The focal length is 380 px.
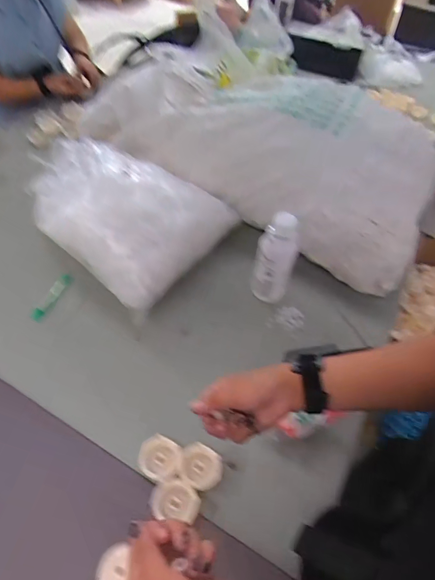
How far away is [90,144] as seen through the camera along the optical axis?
79.3 cm

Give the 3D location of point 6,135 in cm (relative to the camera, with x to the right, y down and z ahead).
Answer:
(-57.9, -42.3, 105.1)

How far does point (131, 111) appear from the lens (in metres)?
0.960

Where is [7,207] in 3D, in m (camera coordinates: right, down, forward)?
(-0.483, -0.189, 0.883)

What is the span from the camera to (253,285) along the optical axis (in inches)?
29.61

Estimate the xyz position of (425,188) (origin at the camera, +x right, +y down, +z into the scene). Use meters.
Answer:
(0.469, -0.228, 0.863)

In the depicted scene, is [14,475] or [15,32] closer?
[14,475]

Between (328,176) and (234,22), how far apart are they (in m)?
0.942

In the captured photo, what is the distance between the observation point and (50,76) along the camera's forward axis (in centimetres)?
118.1

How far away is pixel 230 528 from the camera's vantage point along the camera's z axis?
53.8cm

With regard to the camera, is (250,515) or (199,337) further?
(199,337)

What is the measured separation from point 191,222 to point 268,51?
734mm

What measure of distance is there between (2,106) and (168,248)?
3.015ft

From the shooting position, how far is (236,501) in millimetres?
560

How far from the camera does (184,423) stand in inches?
30.97

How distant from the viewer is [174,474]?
0.557 metres

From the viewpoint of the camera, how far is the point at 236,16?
1.319m

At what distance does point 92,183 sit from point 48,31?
0.900 m

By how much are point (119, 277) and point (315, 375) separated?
0.426 metres

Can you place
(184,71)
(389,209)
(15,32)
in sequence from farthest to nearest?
(15,32) > (184,71) > (389,209)

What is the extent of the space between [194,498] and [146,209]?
1.632 feet

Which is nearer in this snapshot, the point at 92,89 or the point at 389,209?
the point at 389,209

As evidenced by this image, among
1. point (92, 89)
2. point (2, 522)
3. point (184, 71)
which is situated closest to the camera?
point (2, 522)
